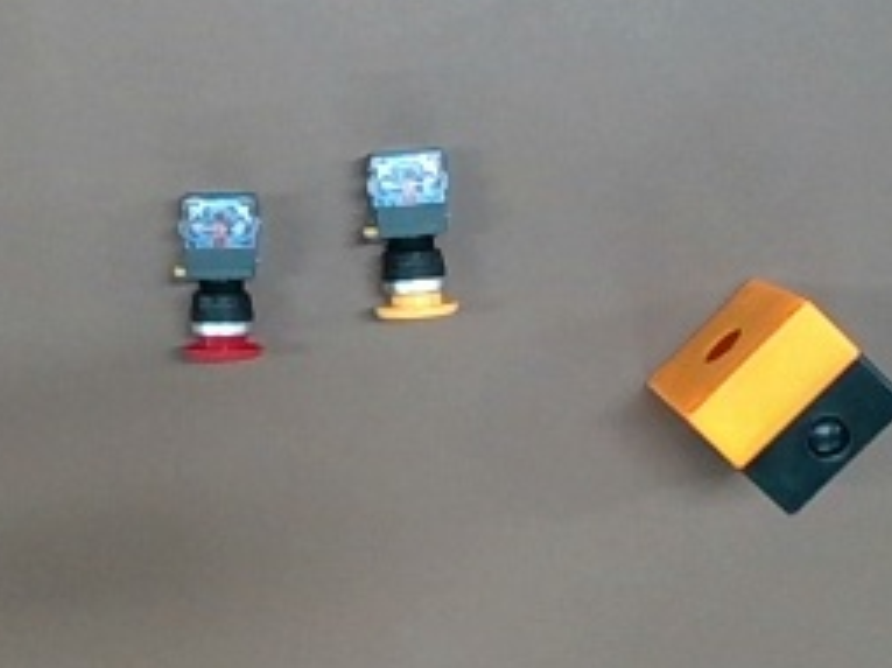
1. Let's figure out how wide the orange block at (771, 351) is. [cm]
7.1
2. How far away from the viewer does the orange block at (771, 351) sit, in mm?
574
